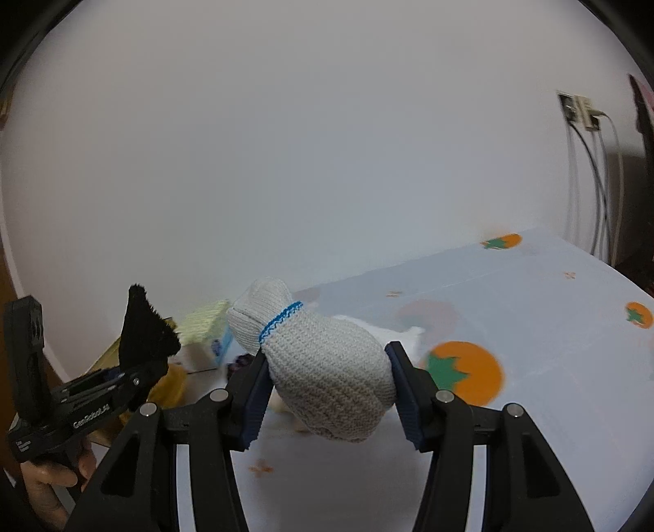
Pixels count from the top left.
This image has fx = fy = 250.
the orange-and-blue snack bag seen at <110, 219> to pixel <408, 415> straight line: Not in this picture.
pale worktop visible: Yes.
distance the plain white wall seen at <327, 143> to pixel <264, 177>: 131 millimeters.
